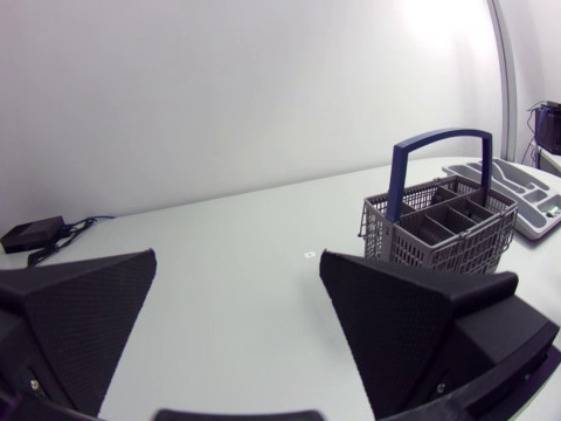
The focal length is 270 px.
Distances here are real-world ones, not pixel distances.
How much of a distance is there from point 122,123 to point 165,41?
0.268 meters

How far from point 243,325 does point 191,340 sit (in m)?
0.073

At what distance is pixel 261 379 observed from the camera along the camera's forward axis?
0.251 metres

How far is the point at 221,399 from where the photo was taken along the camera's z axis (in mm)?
226

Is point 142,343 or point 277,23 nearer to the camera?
point 142,343

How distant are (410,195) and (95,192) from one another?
832mm

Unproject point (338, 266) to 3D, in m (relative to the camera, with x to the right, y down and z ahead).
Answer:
(0.024, 0.022, 0.103)

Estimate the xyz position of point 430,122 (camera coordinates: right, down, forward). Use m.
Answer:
(0.608, -0.327, 0.888)

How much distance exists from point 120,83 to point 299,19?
0.559 m

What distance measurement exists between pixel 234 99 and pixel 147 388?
0.696 m

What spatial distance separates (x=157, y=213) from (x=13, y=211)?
2.024 ft

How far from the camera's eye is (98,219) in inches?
27.84

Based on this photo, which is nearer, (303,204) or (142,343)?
(142,343)

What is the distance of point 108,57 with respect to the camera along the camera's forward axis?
537mm

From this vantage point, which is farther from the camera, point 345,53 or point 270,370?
point 345,53

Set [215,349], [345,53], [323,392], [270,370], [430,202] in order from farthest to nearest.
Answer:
[345,53] → [430,202] → [215,349] → [270,370] → [323,392]

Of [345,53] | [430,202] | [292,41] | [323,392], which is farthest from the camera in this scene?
[345,53]

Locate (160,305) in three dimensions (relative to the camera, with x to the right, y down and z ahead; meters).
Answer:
(-0.182, 0.154, 0.367)

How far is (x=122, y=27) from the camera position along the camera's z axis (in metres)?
0.512

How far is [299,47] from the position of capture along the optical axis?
0.673 m

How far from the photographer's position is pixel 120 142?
2.113ft

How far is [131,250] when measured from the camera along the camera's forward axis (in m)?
0.525

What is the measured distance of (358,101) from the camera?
2.567ft
